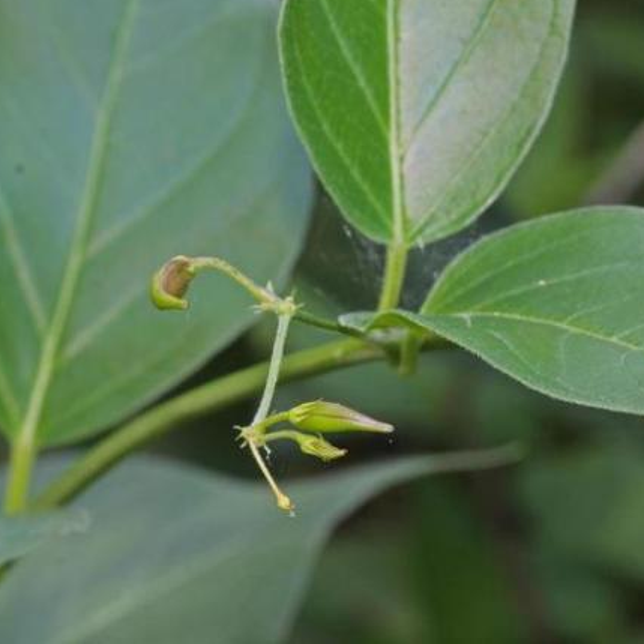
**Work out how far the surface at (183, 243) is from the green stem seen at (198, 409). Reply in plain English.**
Roughly 4.1 centimetres.

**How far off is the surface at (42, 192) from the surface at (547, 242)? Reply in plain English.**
7.1 centimetres

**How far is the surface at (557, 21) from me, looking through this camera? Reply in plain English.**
It's about 21.0 centimetres away.

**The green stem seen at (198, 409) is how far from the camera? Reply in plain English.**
I'd say 21.2 centimetres.

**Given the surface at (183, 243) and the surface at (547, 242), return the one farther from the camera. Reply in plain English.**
I think the surface at (183, 243).

